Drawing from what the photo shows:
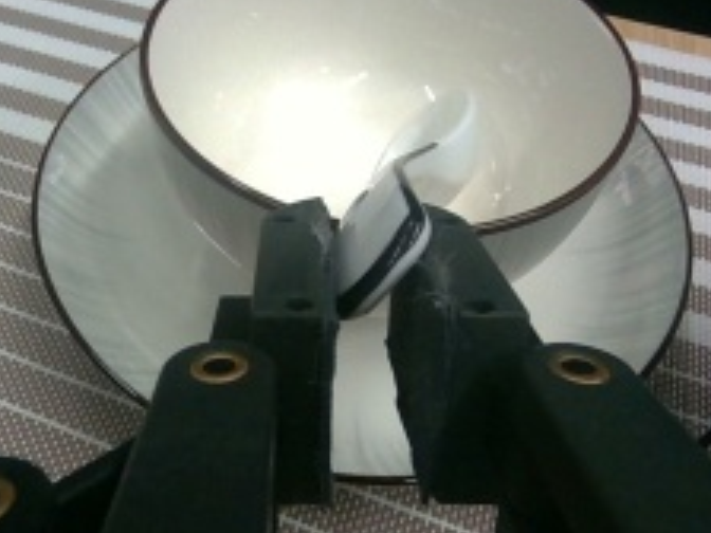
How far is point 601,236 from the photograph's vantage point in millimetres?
204

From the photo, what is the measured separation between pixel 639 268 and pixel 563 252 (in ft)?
0.075

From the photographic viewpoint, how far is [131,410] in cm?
17.7

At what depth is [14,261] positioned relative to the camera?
0.202 metres

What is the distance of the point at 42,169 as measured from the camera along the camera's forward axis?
0.593 ft

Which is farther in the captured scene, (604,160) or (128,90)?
(128,90)

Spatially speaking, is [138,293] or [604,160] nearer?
[604,160]

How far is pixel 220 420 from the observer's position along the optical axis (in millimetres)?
63

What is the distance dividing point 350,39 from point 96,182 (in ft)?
0.280

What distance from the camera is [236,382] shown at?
0.068 m

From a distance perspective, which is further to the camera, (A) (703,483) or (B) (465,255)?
(B) (465,255)

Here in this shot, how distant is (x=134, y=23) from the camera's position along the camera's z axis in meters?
0.279

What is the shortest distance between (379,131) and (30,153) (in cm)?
12.3

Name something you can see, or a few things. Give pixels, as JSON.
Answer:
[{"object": "white ceramic spoon", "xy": [401, 198]}]

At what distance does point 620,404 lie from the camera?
0.068 m

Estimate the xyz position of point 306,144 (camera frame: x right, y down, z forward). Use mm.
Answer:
(-14, -35, 197)

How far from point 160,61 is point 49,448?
100 mm

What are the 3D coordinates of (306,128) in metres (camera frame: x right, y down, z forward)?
(-0.014, -0.040, 0.197)
